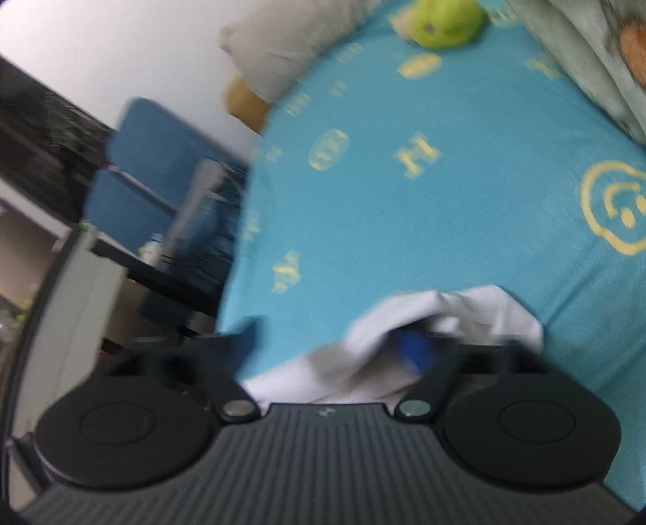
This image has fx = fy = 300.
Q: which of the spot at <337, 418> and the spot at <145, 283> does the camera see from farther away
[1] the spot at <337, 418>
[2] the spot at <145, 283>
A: [2]
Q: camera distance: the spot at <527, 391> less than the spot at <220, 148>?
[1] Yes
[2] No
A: [1]
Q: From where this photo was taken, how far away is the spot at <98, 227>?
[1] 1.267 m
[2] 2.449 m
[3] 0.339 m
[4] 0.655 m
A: [1]
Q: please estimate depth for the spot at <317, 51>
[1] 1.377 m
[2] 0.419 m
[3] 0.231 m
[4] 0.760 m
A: [4]
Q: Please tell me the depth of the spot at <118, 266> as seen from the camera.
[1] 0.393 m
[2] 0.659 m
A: [2]
